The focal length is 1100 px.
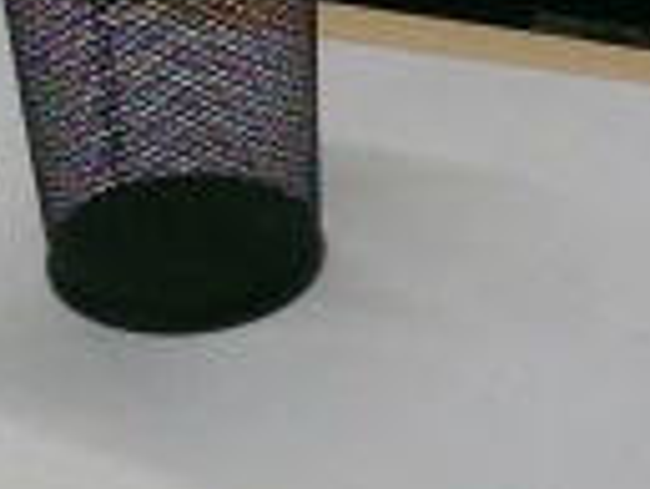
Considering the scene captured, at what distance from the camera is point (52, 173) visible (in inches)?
11.23

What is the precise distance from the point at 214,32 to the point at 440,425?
0.11m

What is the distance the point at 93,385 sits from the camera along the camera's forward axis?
0.28 metres

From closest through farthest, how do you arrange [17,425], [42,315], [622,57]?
[17,425], [42,315], [622,57]

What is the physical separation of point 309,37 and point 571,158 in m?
0.14

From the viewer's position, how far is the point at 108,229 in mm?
284

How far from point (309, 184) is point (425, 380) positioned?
0.06m

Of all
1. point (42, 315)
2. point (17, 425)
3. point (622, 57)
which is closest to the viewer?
point (17, 425)

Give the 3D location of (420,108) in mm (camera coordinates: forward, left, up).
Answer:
(421, -35, 50)

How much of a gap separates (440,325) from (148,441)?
88mm

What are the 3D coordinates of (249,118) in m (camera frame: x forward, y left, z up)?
(0.272, 0.019, 0.031)

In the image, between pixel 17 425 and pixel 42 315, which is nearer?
pixel 17 425

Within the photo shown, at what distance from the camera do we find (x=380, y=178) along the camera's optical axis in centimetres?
37.1

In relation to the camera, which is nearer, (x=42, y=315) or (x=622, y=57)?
(x=42, y=315)

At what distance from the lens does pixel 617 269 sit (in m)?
0.32

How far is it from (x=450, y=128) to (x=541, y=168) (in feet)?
0.14

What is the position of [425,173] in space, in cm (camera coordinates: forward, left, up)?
(37.5, -3.3, 2.3)

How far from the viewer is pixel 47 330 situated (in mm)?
298

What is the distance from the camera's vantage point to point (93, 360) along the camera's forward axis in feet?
0.94

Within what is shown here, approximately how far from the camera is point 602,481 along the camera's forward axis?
9.76 inches

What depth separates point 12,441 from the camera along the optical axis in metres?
0.26

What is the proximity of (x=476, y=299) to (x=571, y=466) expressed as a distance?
0.228ft

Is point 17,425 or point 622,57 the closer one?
point 17,425
